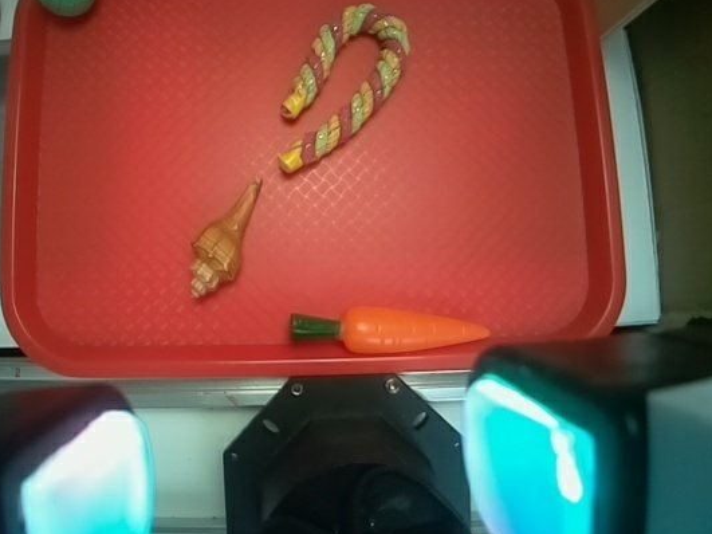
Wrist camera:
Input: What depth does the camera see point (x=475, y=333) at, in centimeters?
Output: 30.0 centimeters
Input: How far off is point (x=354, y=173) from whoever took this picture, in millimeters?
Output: 307 millimeters
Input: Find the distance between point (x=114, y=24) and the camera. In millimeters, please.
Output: 294 millimeters
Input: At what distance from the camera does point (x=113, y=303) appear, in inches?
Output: 11.1 inches
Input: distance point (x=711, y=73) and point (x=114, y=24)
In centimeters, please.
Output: 41.3 centimeters
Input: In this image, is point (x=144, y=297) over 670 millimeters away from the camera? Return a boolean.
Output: False
